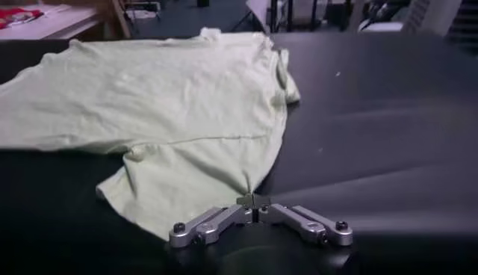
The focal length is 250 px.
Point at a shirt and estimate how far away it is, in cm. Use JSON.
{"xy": [172, 105], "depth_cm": 39.5}
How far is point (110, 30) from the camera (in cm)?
123.4
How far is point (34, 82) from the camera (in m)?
0.492
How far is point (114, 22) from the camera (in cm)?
119.0
